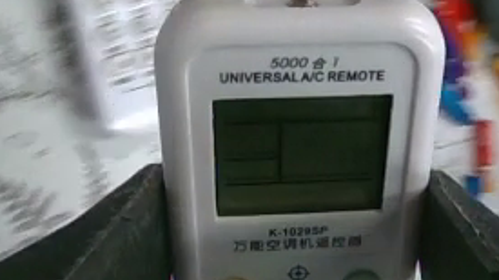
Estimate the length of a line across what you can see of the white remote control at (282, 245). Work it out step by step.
Actual size ≈ 4.7 cm
Opposite edges: (173, 251), (418, 238)
Size in the image = √((418 − 173)² + (251 − 238)²) = 245 px
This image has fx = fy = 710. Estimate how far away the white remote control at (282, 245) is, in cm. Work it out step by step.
Distance from the camera = focal length × actual size / size in the image = 710 × 4.7 / 245 = 13.6 cm
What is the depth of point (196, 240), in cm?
13.1
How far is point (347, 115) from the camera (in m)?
0.123
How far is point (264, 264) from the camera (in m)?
0.135
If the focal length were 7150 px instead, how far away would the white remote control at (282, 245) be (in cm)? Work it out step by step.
Distance from the camera = focal length × actual size / size in the image = 7150 × 4.7 / 245 = 137.2 cm
